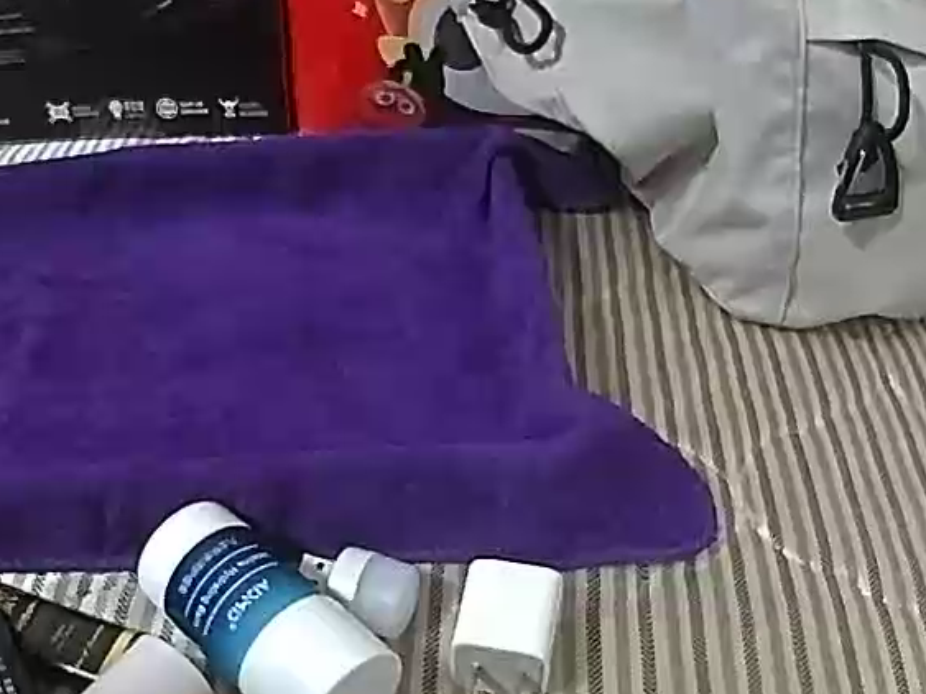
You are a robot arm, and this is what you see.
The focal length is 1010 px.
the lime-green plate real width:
not in view
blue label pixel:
(250, 610)
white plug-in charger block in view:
true
